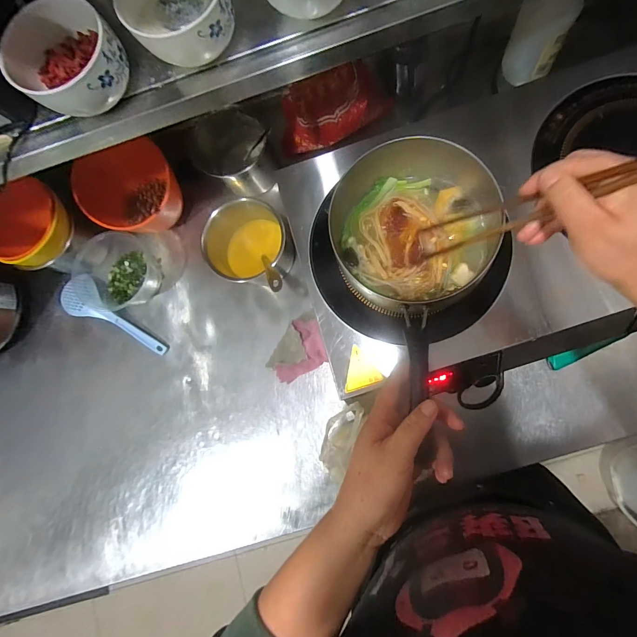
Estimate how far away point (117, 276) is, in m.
0.61
